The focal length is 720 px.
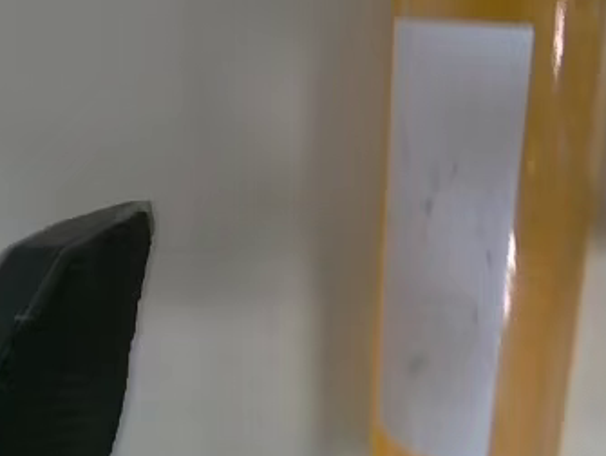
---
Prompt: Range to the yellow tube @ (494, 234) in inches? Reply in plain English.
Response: Looks like 3.5 in.

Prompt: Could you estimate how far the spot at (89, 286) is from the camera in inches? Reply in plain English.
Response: About 3.1 in from the camera.

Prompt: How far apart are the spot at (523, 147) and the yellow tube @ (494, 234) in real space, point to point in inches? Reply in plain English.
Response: Roughly 0.4 in in a straight line.

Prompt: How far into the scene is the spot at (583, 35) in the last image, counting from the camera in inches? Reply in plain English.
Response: Approximately 3.2 in.

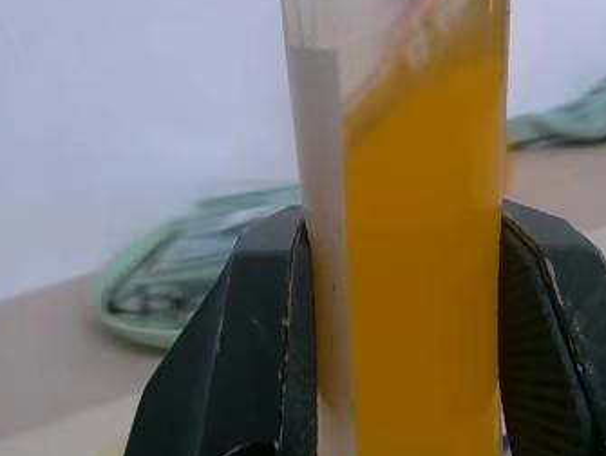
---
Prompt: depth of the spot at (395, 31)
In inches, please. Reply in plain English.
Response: The camera is 2.9 in from the spot at (395, 31).

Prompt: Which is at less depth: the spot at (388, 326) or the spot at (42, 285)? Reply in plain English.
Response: I'd say the spot at (388, 326).

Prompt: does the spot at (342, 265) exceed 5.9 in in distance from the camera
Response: no

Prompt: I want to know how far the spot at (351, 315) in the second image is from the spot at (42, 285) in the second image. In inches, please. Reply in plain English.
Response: ~20.3 in

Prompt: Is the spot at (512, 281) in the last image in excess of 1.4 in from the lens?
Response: yes

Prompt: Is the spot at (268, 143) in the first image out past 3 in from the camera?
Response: yes

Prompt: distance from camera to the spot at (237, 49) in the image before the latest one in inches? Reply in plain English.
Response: It's about 4.3 in away.

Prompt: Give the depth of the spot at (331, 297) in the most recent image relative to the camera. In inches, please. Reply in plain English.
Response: 3.4 in, roughly.

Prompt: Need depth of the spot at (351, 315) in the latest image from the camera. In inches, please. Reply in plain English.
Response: Roughly 3.3 in from the viewpoint.

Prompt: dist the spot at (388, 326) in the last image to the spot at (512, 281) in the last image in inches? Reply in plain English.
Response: roughly 0.6 in

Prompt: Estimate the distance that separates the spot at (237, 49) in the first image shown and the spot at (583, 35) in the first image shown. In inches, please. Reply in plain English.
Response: Roughly 2.0 in in a straight line.

